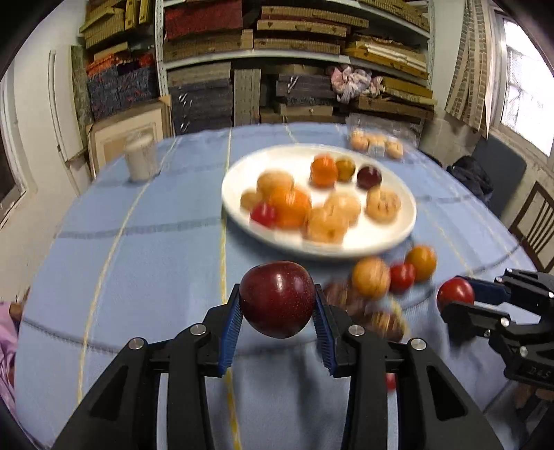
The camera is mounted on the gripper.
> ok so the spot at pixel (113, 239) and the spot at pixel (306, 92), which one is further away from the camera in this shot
the spot at pixel (306, 92)
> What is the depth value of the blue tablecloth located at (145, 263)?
roughly 20.5 centimeters
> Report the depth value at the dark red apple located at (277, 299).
roughly 9.4 centimeters
